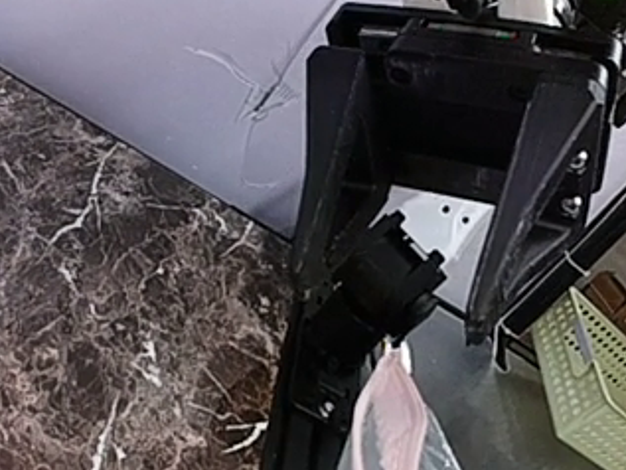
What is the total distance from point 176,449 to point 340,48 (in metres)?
0.331

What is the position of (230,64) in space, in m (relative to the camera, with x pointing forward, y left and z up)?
(0.729, 0.091, 0.188)

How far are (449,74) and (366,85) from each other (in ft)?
0.091

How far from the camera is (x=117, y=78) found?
2.450 ft

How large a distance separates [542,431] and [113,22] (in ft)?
2.258

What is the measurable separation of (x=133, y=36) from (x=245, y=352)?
15.08 inches

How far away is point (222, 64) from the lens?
0.730 meters

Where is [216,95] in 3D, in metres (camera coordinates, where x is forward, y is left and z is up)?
(0.751, 0.109, 0.157)

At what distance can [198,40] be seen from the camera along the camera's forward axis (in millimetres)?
720

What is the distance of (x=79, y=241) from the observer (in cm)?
55.2

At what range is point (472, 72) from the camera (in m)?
0.210

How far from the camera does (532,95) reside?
207 millimetres

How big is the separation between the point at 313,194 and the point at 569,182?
86 millimetres

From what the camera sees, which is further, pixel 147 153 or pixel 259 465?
pixel 147 153

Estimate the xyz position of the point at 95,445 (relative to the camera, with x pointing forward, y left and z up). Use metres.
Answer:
(0.415, 0.144, -0.136)

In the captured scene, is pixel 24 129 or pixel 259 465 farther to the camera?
pixel 24 129

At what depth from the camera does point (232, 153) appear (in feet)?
2.570

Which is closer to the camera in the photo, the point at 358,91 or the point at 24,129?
the point at 358,91

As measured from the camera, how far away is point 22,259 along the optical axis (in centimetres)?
49.8

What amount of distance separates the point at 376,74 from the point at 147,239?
41.7cm

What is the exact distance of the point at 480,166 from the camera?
0.790 feet

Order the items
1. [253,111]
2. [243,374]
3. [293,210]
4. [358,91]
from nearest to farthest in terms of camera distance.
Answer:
1. [358,91]
2. [243,374]
3. [253,111]
4. [293,210]

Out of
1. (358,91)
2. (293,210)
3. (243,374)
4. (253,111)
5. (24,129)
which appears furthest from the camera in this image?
(293,210)
